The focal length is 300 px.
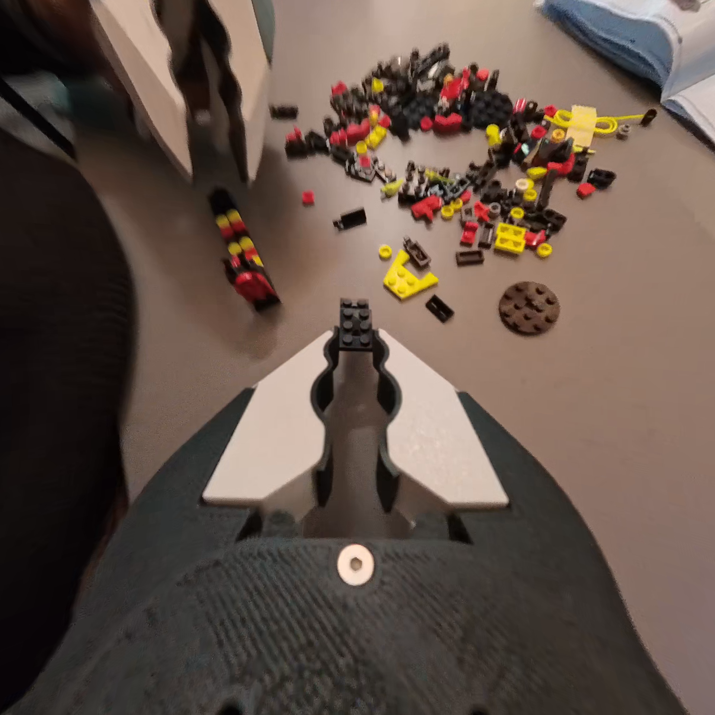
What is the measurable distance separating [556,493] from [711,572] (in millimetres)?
152

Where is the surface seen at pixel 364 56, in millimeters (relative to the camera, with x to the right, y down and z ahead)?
(5, -244, 243)

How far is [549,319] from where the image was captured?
0.550 feet

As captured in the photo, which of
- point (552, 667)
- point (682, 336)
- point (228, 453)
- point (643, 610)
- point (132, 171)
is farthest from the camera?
point (132, 171)

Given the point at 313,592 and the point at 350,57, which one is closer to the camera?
the point at 313,592

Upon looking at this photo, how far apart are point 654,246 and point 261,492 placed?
0.245 m

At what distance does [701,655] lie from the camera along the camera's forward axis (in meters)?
0.129

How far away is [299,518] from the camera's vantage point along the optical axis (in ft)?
0.242

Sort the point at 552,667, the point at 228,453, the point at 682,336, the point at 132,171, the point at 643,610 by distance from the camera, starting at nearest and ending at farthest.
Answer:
the point at 552,667 < the point at 228,453 < the point at 643,610 < the point at 682,336 < the point at 132,171

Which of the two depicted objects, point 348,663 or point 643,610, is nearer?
point 348,663

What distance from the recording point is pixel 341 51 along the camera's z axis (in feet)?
0.808

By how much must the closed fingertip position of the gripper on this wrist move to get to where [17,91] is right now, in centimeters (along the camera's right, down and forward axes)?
(-47.0, -35.3, 26.2)

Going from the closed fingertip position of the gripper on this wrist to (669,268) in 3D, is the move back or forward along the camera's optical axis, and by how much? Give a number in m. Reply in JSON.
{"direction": "forward", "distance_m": 0.021}

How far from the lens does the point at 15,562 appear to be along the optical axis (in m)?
0.142

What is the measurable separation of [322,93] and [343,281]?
16.7 cm

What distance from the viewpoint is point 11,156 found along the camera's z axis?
0.670 ft

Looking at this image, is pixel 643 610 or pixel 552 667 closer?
pixel 552 667

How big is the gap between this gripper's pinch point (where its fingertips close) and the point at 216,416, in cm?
8.5

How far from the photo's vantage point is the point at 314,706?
0.121ft

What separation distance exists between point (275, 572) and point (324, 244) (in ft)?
0.614

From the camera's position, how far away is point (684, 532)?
140 millimetres

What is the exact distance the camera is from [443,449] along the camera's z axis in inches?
2.95

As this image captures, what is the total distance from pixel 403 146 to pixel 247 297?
157mm

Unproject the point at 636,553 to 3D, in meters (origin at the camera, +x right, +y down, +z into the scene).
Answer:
(0.130, 0.092, 0.140)

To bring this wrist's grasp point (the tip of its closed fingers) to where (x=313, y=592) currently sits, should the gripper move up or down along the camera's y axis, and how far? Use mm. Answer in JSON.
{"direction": "down", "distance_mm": 51}

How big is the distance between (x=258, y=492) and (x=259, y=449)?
12 mm

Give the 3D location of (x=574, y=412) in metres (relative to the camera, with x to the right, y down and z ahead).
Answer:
(0.115, 0.029, 0.158)
